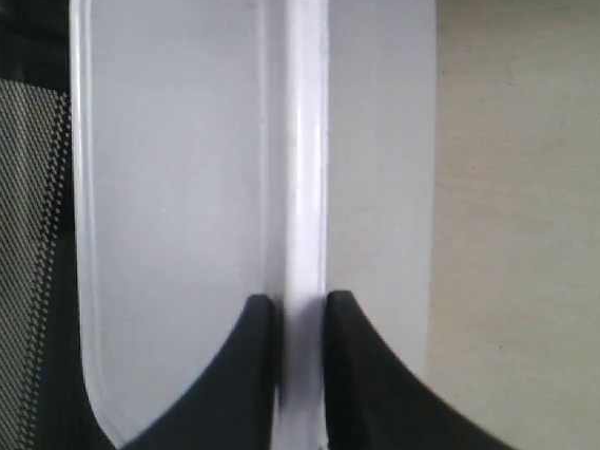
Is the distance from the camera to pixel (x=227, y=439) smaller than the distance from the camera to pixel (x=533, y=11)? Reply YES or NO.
YES
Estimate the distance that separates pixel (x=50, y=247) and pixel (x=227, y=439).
22.8 cm
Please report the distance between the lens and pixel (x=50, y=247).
26.2 cm
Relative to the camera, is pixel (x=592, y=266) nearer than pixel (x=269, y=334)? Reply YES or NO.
NO
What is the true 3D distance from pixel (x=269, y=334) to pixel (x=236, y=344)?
0.8 cm
